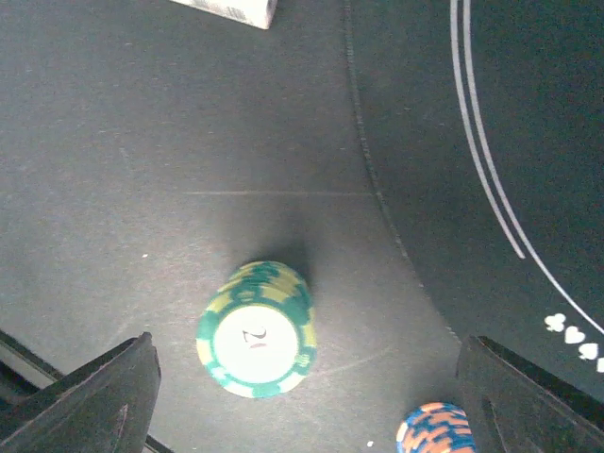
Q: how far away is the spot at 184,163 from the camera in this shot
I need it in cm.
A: 16.9 cm
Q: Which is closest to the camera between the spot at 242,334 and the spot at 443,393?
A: the spot at 242,334
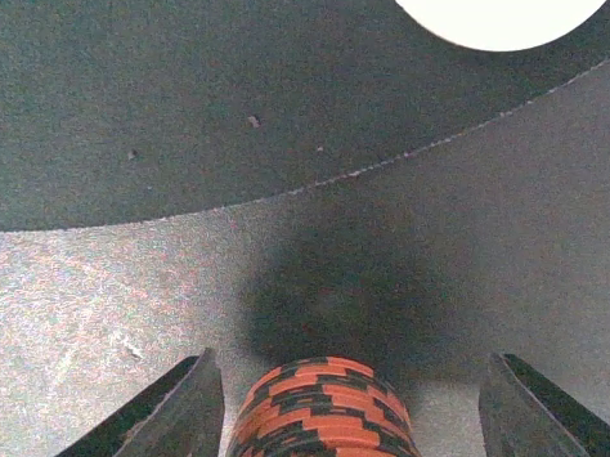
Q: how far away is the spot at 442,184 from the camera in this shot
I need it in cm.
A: 9.9 cm
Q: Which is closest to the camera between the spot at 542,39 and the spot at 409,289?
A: the spot at 542,39
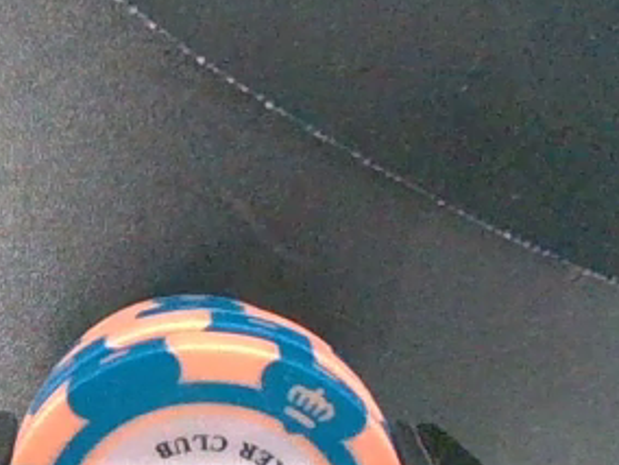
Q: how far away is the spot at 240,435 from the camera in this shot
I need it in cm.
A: 8.2 cm
